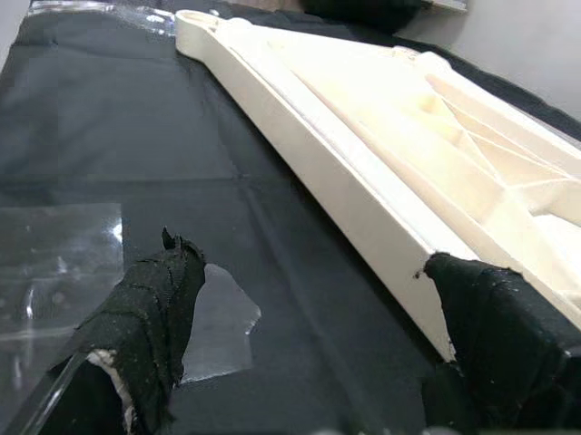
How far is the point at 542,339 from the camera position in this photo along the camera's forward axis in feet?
0.204

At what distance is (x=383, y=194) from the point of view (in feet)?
0.583

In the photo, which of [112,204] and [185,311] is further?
[112,204]

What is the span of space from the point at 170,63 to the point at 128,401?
0.341 meters

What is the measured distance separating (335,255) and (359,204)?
3.4 centimetres

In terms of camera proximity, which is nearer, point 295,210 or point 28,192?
point 28,192

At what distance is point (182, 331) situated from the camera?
8.1 centimetres

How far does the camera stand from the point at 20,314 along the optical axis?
13.7 cm

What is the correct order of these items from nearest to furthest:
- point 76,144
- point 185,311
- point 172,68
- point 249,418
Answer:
point 185,311 < point 249,418 < point 76,144 < point 172,68

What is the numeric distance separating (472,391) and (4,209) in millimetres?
199

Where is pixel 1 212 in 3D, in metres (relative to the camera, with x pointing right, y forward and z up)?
(-0.134, 0.168, 0.002)

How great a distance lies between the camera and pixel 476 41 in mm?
830

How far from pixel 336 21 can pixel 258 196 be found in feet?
2.360

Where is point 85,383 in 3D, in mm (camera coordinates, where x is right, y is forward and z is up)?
(-31, 55, -25)

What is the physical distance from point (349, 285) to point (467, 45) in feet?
2.848

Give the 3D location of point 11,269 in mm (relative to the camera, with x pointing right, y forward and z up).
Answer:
(-114, 148, -21)

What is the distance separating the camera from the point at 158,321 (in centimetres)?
7.0

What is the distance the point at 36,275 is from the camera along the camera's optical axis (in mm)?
149

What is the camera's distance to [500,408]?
0.070 m

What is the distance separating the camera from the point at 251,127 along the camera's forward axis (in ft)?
0.945

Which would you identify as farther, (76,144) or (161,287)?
(76,144)

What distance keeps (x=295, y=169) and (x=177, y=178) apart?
0.244ft

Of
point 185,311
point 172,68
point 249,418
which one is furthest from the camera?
point 172,68
